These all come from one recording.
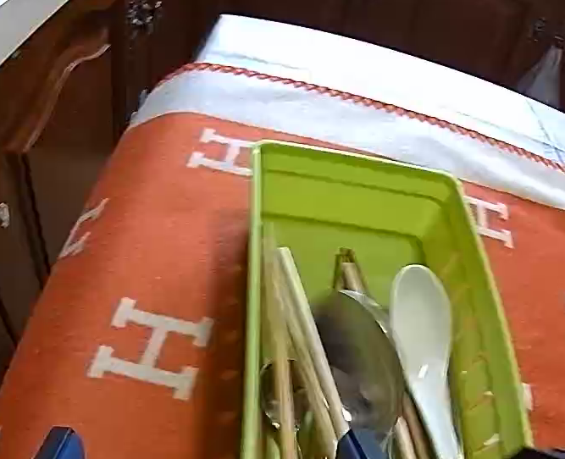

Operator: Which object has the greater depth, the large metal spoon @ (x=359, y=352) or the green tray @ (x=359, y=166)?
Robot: the green tray
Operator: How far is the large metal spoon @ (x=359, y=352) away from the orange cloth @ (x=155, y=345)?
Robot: 3.6 inches
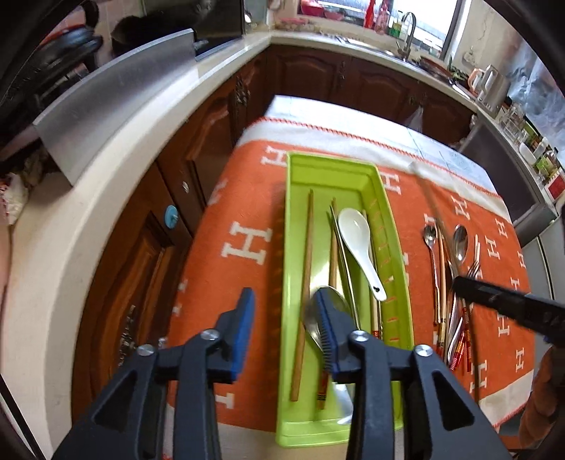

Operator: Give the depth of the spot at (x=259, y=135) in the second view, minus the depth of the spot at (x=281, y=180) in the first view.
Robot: 2.0 inches
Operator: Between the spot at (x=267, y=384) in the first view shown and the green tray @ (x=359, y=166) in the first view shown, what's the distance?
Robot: 5.3 inches
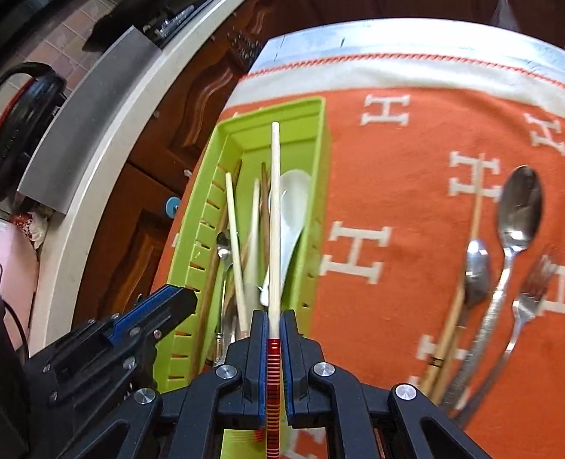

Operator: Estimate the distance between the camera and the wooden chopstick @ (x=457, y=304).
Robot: 5.5 inches
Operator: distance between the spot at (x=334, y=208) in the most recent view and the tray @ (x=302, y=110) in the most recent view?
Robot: 3.7 inches
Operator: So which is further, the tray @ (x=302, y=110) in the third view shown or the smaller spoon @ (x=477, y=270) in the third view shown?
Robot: the tray
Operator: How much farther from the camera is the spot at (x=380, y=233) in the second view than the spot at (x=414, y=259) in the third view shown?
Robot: 2.3 inches
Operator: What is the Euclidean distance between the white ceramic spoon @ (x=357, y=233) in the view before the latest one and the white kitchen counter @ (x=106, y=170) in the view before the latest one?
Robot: 11.0 inches
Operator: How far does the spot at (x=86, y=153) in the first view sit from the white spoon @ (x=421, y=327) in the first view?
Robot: 16.6 inches
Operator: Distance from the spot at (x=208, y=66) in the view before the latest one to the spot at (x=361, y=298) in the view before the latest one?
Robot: 18.7 inches
